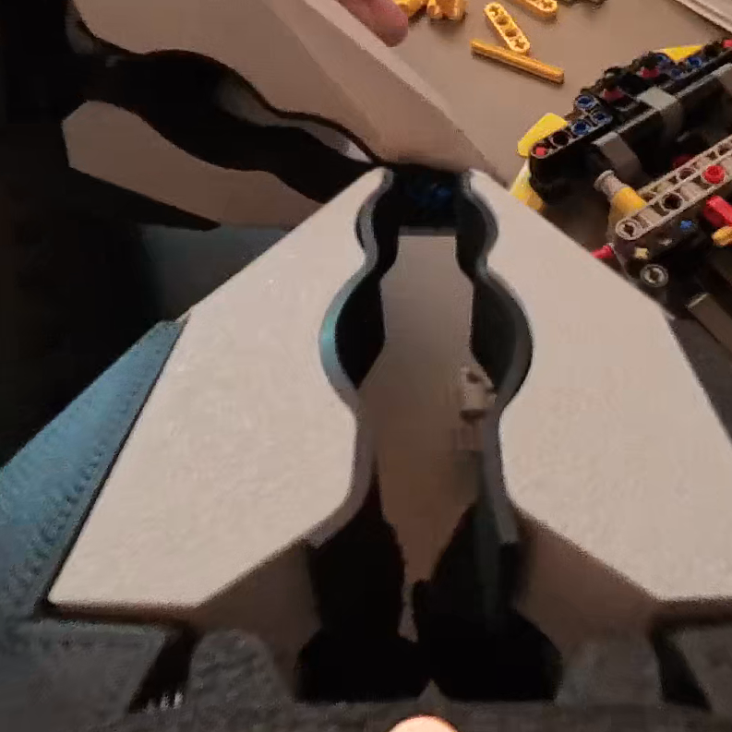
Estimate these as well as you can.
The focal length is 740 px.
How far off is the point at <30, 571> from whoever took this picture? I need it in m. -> about 0.073 m
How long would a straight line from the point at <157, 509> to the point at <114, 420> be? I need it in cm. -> about 1.4 cm
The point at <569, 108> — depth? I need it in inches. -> about 10.1 in
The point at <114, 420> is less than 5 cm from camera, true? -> no
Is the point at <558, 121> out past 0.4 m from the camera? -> no
